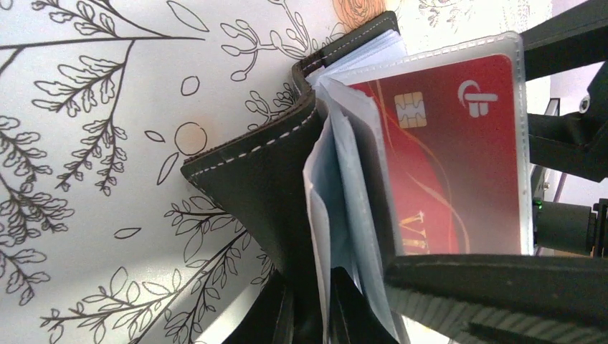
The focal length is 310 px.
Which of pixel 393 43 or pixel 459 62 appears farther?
pixel 393 43

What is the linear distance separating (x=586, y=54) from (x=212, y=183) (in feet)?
0.319

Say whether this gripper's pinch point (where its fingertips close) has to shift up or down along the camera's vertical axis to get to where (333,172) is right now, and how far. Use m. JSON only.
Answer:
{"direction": "up", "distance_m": 0.034}

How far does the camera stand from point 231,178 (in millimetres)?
70

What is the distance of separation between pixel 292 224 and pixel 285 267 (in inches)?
0.55

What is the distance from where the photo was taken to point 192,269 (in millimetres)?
86

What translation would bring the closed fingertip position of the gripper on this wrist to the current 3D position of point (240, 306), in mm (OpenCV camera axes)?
(-23, 9, 4)

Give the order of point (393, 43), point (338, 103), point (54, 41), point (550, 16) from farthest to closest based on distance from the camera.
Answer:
point (550, 16) > point (393, 43) > point (338, 103) > point (54, 41)

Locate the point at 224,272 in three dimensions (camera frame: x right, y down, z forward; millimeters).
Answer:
(-24, 31, 94)

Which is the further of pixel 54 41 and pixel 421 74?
pixel 421 74

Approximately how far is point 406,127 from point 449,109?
13 millimetres

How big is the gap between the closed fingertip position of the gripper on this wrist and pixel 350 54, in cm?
8.5

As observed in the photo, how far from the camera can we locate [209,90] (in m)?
0.085

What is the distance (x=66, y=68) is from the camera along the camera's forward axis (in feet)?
0.205

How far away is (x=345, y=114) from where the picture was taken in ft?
0.260

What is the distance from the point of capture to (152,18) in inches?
2.88

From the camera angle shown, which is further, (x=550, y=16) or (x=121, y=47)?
(x=550, y=16)

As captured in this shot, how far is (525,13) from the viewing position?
34.8 cm

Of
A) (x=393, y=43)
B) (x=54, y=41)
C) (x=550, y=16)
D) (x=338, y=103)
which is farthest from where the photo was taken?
(x=550, y=16)

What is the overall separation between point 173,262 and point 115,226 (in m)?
0.018

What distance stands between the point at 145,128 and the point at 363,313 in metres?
0.065

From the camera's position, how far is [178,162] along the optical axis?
8.1cm

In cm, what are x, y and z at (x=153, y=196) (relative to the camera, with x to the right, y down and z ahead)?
(-3.8, 0.6, 7.7)

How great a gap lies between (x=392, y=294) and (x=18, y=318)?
0.074 metres

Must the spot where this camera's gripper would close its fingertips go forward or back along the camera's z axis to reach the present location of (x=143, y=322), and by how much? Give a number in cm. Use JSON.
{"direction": "back", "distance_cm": 1.8}

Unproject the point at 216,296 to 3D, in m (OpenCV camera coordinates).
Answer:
(-0.027, 0.037, 0.092)

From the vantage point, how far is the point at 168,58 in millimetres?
77
